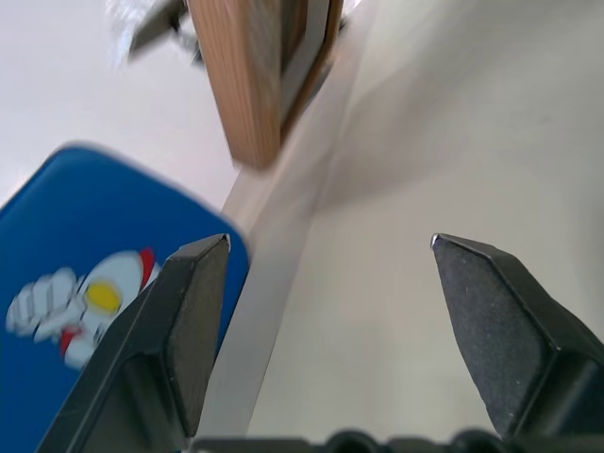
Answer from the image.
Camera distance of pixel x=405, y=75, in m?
0.268 meters
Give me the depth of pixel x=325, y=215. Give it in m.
0.248 meters
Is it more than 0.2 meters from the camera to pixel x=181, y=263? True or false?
false
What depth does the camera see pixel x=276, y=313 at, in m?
0.224 meters
